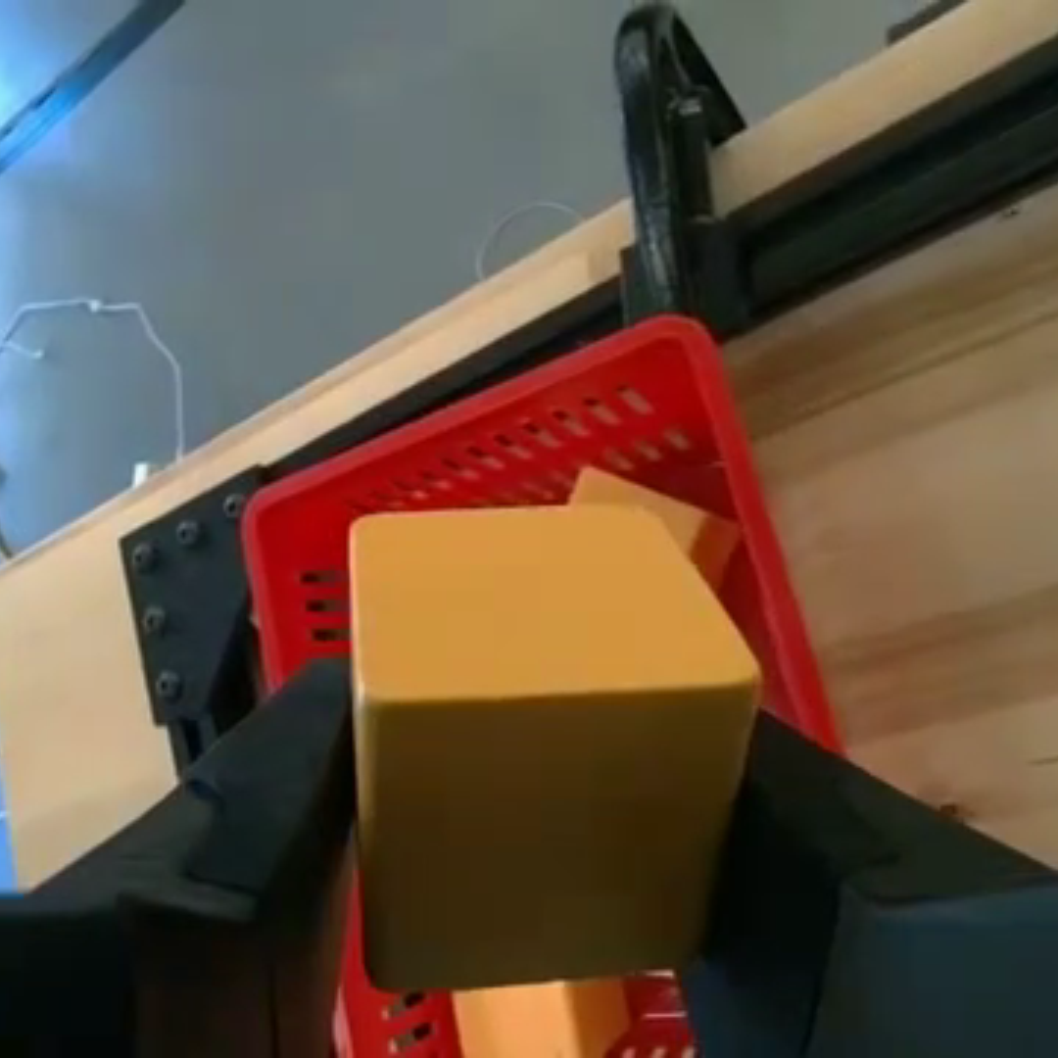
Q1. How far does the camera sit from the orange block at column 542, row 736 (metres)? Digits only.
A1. 0.072

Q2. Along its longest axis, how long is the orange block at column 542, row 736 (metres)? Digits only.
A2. 0.044

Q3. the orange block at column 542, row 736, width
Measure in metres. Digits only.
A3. 0.030

